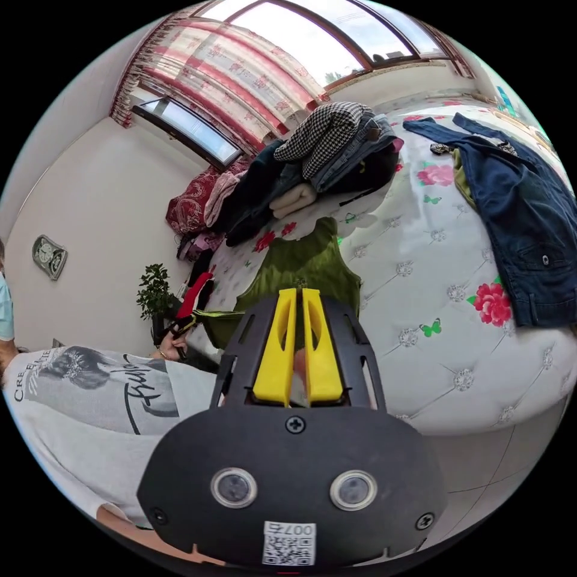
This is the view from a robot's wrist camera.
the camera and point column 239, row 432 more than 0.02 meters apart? yes
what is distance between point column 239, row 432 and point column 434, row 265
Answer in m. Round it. around 0.32 meters
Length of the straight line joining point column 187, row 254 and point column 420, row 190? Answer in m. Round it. around 1.49 meters
